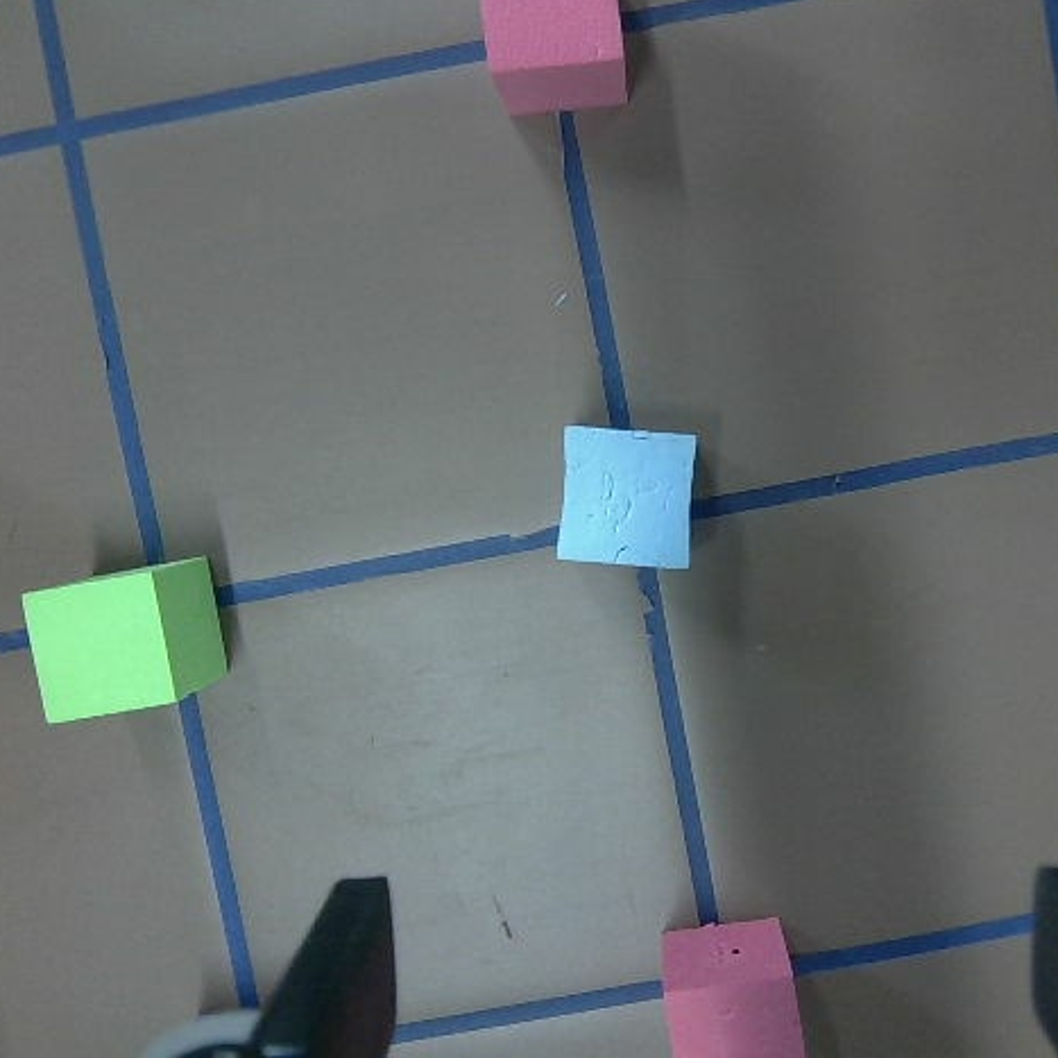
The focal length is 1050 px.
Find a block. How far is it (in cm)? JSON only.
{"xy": [128, 640], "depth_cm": 47.1}
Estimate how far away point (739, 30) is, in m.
0.509
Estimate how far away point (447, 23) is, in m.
0.510
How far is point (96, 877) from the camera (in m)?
0.540
